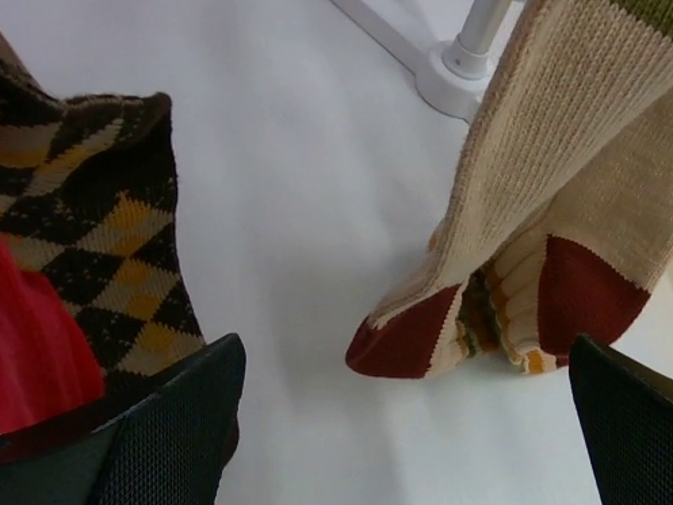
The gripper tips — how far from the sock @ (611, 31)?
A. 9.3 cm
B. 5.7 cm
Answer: A
